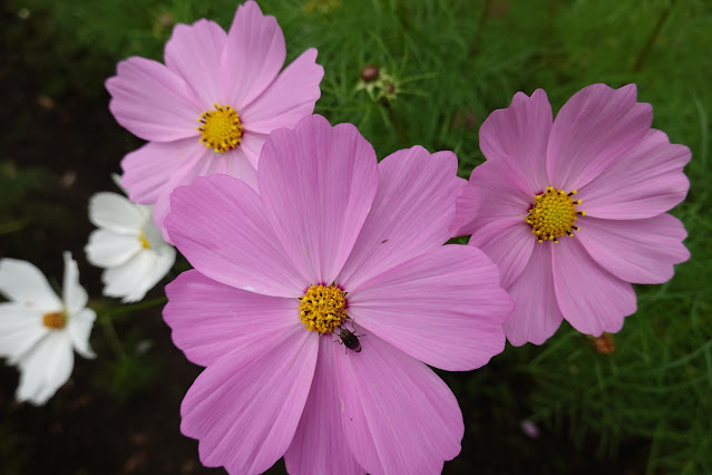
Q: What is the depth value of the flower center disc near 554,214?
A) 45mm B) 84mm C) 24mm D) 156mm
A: D)
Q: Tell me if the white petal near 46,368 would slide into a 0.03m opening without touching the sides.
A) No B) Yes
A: B)
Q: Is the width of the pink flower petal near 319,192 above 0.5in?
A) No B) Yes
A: B)
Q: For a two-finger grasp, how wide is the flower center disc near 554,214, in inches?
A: 0.6in
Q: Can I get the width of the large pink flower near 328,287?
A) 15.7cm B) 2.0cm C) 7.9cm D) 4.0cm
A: C)
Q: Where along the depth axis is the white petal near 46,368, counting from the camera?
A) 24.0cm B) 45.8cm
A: A)
